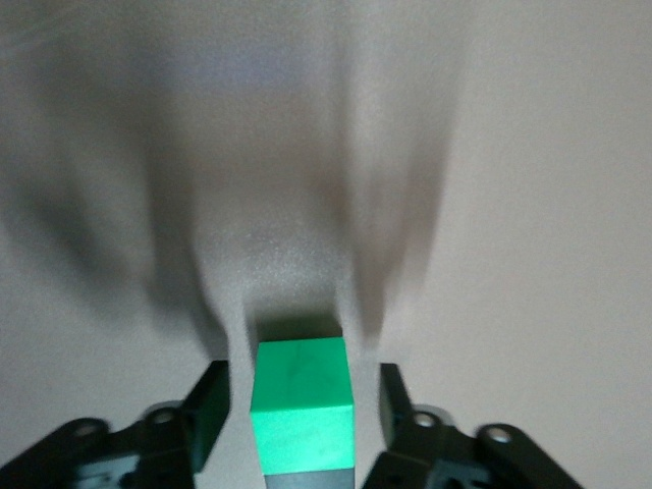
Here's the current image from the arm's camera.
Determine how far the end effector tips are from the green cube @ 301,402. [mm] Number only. 33
